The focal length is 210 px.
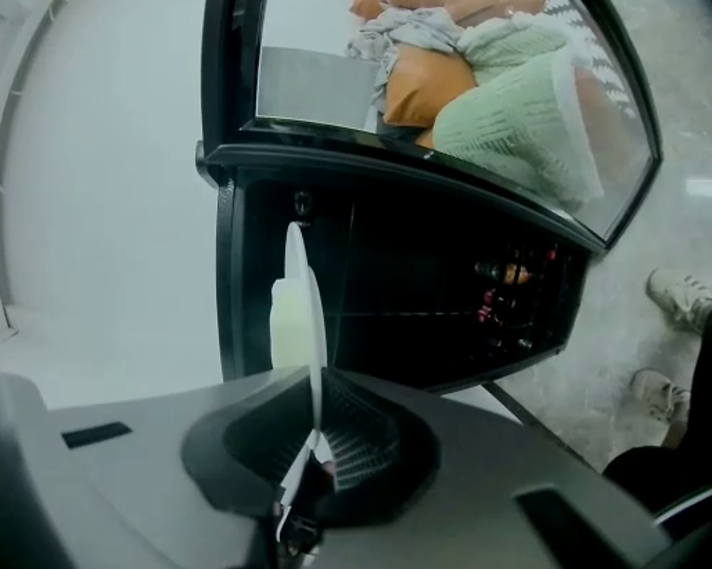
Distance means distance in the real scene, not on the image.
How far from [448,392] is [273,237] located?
0.443 metres

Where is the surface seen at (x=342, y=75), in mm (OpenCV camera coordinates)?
(-5, -191, 140)

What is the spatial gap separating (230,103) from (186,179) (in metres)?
0.638

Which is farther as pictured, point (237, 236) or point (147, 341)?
point (147, 341)

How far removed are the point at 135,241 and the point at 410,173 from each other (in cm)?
89.5

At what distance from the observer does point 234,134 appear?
13.6 centimetres

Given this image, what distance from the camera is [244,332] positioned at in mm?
254

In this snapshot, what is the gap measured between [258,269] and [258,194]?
98 millimetres

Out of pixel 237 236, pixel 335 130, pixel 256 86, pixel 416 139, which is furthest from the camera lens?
pixel 416 139

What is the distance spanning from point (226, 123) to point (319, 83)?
0.091 meters

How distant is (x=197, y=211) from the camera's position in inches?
21.72

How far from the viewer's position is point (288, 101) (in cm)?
13.9

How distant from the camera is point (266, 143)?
0.150 metres

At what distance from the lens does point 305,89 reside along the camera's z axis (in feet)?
0.453

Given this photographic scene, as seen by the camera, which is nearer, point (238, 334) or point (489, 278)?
point (238, 334)

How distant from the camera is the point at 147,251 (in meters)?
0.523

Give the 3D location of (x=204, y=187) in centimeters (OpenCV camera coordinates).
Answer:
(-49.6, -32.1, 53.9)

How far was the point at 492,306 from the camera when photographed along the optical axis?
66.5 centimetres

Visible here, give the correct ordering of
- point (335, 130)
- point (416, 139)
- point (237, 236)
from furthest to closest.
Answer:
point (416, 139), point (237, 236), point (335, 130)

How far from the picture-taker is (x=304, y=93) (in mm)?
140

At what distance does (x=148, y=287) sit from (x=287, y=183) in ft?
2.493

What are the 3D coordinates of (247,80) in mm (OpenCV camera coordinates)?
(-83, -167, 111)

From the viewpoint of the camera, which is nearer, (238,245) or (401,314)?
(238,245)
